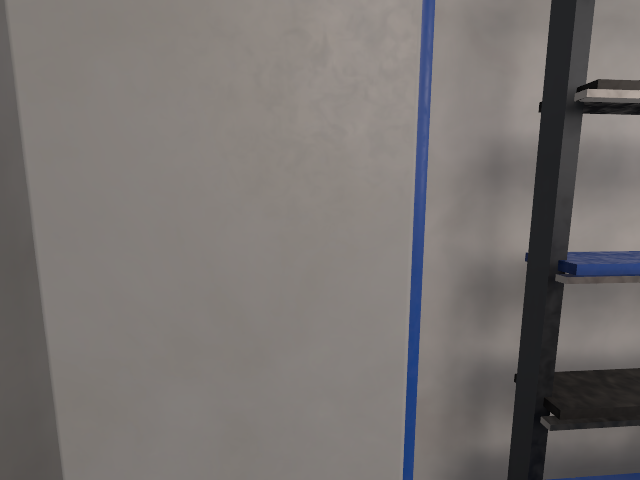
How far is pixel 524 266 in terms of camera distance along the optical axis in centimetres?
157.0

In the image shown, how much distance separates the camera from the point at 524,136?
148.0 cm

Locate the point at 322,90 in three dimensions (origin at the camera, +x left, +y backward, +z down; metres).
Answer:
(-0.004, -0.431, -0.209)

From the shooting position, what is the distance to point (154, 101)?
16.37 inches

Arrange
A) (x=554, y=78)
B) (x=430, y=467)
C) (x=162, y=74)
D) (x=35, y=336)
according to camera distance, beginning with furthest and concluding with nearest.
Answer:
(x=430, y=467)
(x=554, y=78)
(x=35, y=336)
(x=162, y=74)

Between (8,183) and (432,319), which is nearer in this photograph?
(8,183)

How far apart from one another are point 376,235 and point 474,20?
148.8 cm

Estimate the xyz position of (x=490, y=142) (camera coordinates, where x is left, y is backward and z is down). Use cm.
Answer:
(-81.6, -147.1, -46.7)

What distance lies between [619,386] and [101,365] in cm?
166.4

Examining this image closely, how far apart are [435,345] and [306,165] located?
1.457 meters

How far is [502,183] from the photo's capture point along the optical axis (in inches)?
59.16

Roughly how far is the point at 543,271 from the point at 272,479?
105.6cm

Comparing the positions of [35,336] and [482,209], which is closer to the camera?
[35,336]

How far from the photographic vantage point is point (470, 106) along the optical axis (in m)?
1.441

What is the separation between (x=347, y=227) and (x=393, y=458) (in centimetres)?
39.9

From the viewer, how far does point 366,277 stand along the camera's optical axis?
0.472 metres

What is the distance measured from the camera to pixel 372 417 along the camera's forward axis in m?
0.504

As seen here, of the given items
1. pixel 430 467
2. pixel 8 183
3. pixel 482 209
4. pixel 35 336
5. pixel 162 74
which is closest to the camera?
pixel 162 74

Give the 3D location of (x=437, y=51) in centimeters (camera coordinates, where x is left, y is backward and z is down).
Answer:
(-53.4, -139.7, -85.7)

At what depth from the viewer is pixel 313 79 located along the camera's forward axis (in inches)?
16.84

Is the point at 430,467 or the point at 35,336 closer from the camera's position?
the point at 35,336

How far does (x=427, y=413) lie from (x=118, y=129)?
1.834 meters

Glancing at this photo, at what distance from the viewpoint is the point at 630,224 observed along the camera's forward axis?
5.197ft
